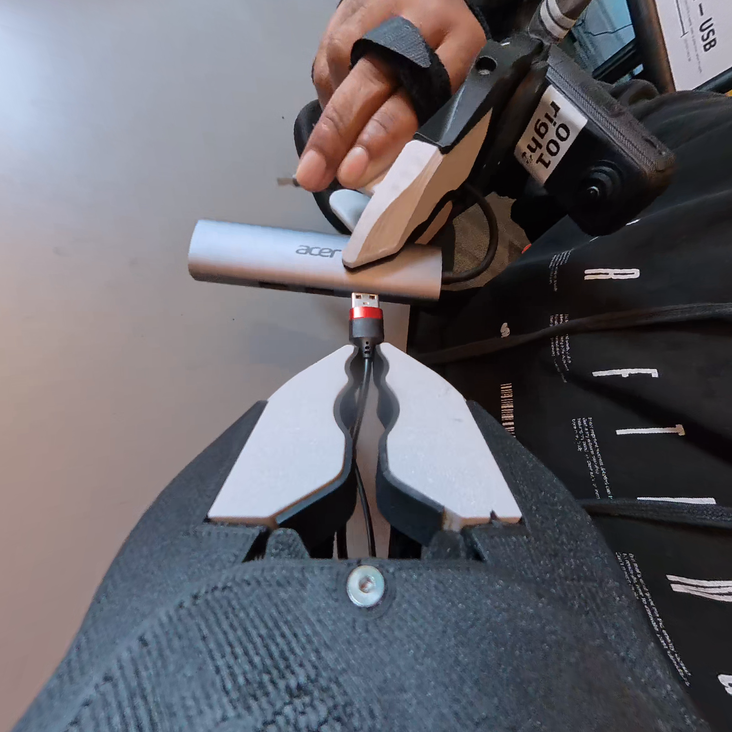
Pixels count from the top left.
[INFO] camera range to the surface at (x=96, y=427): 17.5cm
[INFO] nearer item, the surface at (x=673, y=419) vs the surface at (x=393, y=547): The surface at (x=673, y=419)
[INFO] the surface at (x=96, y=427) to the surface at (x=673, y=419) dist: 34.7cm
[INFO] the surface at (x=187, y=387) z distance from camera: 20.3cm
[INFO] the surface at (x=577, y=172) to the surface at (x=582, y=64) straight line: 297.3cm
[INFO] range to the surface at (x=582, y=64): 209.1cm
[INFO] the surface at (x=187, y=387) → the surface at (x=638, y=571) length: 30.2cm
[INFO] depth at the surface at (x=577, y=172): 17.6cm
